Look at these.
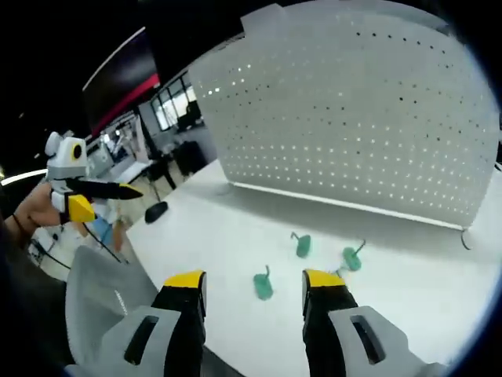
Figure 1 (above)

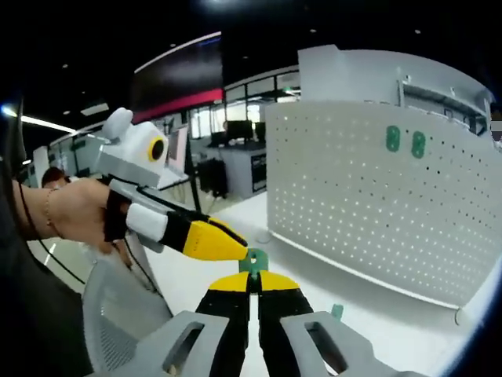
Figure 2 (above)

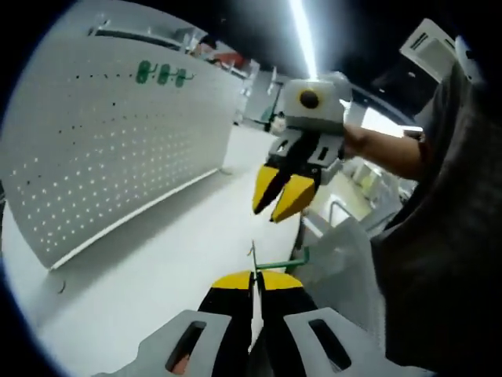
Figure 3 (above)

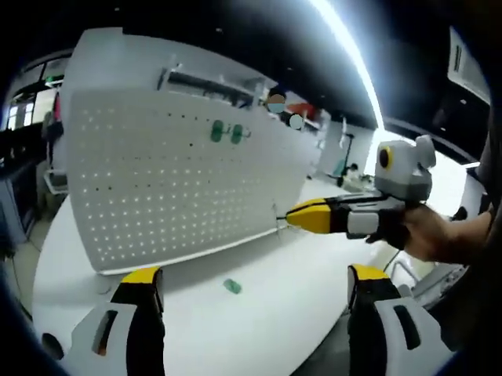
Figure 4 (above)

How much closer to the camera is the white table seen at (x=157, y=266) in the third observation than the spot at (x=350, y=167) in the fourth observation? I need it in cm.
387.9 centimeters

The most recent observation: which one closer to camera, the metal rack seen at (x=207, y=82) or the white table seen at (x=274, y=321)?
the white table

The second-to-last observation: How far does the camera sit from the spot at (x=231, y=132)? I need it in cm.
136.5 centimeters

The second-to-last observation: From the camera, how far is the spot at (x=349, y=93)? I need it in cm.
15.0 centimeters

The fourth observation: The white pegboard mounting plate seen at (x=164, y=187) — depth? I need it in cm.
28.5 centimeters

